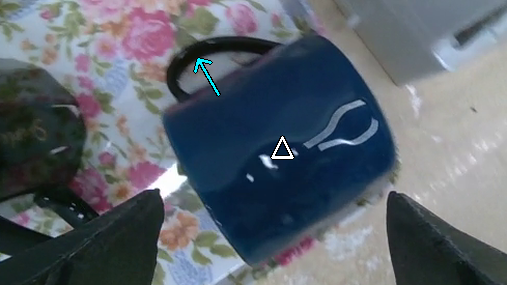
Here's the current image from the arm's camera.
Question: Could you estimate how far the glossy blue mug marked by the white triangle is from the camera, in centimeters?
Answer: 18.2

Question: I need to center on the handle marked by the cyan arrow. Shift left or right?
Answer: left

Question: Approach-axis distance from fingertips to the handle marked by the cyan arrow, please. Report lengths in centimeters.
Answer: 12.1

